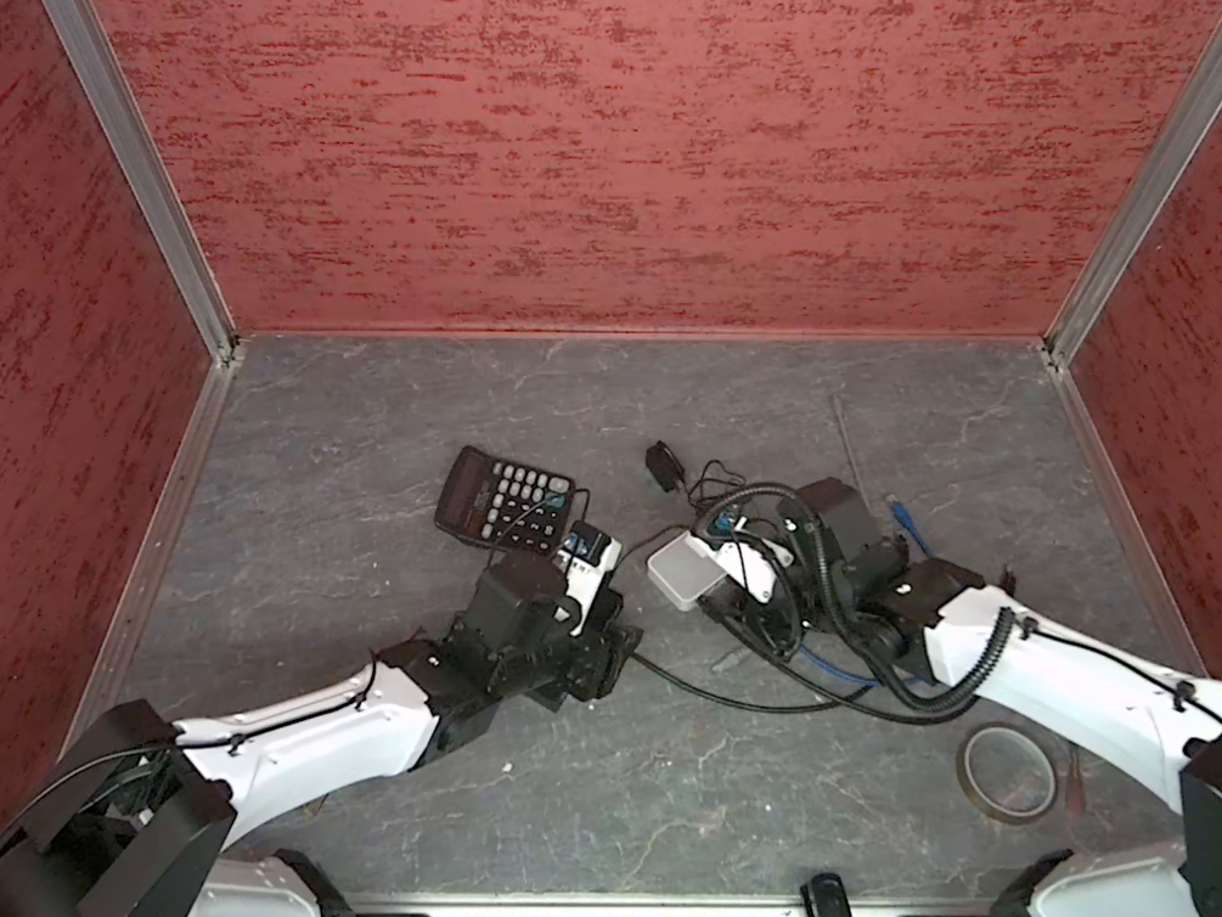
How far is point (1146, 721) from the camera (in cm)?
48.2
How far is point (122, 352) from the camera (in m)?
1.03
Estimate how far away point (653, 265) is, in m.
1.17
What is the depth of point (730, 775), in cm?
86.1
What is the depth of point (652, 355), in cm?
123.4
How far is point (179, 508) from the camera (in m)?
1.09
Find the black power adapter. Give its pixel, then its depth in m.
(662, 462), 1.062 m
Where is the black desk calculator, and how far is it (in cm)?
(488, 499), 103.7 cm
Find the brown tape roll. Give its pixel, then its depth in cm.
(1009, 774), 86.2 cm
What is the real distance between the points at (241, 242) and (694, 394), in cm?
62.8
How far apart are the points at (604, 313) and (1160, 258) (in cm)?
70.6
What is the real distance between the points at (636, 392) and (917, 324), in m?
0.43
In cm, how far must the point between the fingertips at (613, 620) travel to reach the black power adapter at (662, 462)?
25.0
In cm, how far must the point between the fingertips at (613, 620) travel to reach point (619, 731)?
11.9
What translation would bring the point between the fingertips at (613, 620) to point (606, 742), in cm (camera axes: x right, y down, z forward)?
-0.7, 12.4, 1.0
